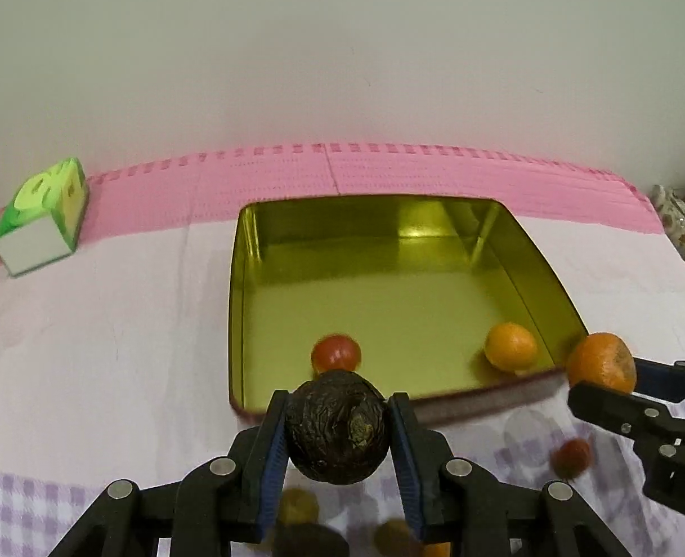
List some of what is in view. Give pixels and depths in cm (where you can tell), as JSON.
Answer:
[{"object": "tomato", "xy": [335, 353], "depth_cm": 20.5}, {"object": "gold tin", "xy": [246, 324]}, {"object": "small orange", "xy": [510, 345], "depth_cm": 21.2}]

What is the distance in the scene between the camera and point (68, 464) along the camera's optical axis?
0.502ft

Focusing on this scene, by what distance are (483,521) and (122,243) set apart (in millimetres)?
364

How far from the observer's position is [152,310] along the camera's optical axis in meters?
0.248

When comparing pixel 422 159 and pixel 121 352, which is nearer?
pixel 121 352

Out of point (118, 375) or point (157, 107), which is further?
point (157, 107)

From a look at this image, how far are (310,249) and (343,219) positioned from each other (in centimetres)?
3.9

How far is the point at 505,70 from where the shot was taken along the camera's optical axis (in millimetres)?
396

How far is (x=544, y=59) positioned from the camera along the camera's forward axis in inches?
14.97

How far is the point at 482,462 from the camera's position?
0.603 ft

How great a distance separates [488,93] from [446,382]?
420mm

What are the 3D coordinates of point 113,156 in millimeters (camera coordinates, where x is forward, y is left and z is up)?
(389, 318, 180)

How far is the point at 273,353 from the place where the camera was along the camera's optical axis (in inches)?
9.09

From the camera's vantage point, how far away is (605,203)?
1.455ft

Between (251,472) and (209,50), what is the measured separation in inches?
17.35

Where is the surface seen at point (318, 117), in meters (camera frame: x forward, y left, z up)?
(0.423, 0.031, 0.213)

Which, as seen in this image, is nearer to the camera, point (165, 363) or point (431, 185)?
point (165, 363)

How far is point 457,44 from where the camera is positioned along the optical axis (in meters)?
0.368
